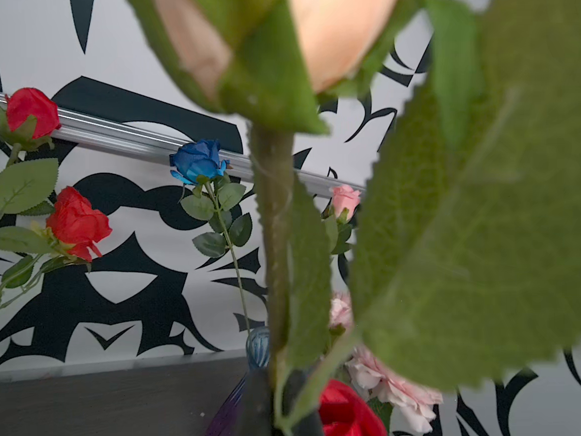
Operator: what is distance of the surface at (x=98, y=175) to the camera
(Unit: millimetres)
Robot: Roughly 490 mm
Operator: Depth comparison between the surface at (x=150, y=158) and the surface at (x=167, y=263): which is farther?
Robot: The surface at (x=167, y=263)
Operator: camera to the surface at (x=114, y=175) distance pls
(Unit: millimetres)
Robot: Roughly 501 mm
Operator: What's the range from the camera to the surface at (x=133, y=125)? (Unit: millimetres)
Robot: Roughly 476 mm
